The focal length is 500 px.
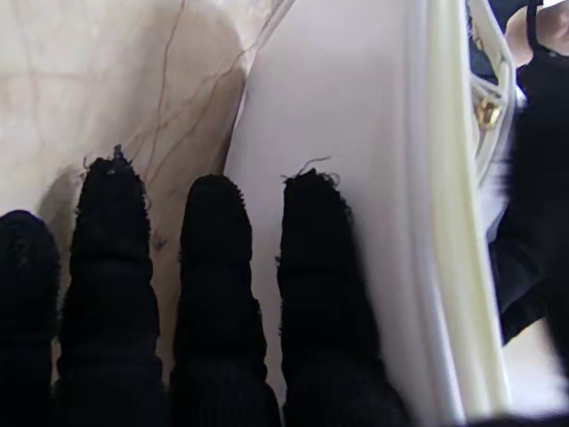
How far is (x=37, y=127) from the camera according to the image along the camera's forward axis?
120 mm

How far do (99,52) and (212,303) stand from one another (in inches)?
3.25

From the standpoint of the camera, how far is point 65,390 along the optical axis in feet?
0.28

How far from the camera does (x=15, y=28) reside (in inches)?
4.21

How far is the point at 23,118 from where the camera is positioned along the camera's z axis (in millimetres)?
114

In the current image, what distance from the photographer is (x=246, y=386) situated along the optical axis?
3.98 inches

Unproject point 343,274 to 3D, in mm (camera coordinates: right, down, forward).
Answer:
(12, 13, 110)

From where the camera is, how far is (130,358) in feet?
0.30

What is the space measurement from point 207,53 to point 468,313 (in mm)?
161

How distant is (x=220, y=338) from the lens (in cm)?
10.7

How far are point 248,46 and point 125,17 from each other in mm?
120

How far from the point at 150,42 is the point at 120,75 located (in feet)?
0.07

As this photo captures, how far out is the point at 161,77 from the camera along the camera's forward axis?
0.585 feet

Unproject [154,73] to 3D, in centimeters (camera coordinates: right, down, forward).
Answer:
(-4.6, -5.0, 17.3)

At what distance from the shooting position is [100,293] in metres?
0.10

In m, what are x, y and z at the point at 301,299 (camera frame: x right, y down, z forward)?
(0.003, 0.018, 0.110)

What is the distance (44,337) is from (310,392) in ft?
0.17
